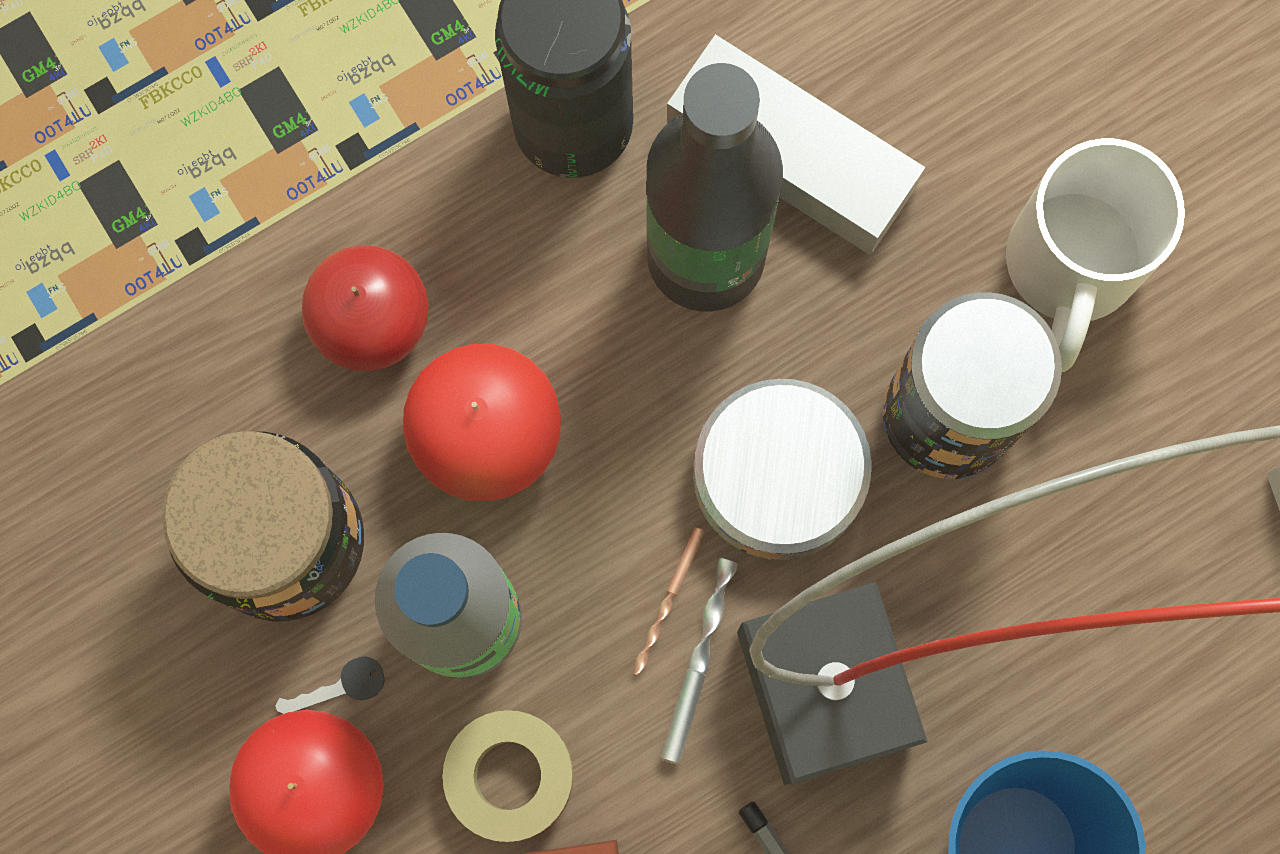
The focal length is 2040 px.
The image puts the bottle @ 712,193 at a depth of 85.9 centimeters.
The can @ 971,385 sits 89.0 centimeters from the camera.
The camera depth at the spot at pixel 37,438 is 101.2 centimeters.
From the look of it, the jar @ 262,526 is 90.4 centimeters from the camera.
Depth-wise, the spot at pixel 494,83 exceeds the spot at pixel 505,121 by 96.2 centimeters.
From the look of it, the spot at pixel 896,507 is 100.3 centimeters from the camera.
